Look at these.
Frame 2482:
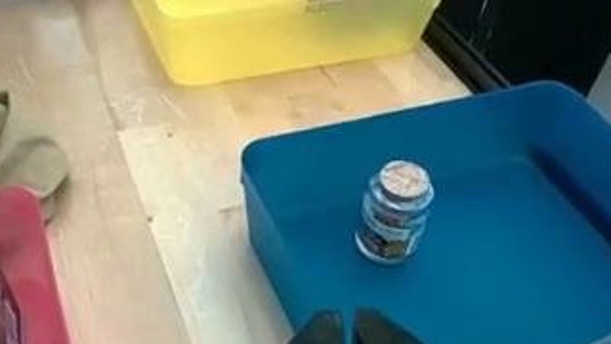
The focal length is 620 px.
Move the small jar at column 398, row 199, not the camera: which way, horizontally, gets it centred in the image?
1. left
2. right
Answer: 1
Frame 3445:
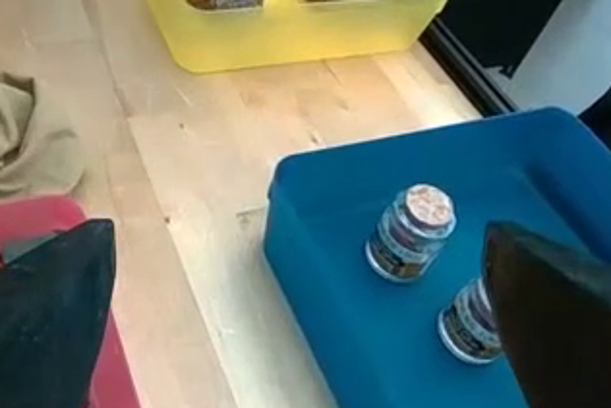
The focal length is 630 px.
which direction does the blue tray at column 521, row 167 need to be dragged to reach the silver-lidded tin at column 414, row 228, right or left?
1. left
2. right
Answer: 1
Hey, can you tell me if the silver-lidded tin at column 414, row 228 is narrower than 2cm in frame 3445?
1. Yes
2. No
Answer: 2
